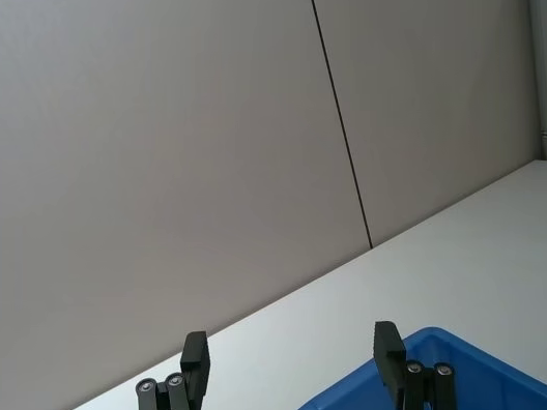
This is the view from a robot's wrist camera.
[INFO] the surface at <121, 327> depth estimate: 18.9 inches.
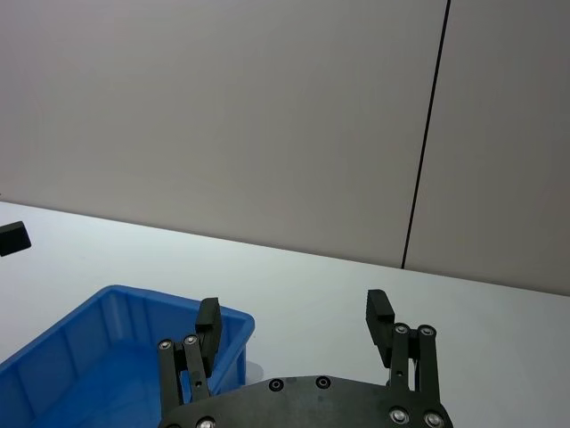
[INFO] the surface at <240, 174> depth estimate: 22.9 inches.
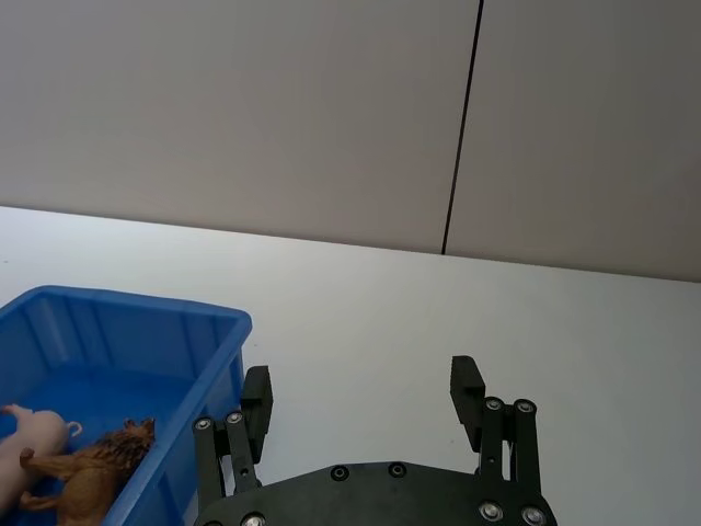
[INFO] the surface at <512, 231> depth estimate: 20.4 inches.
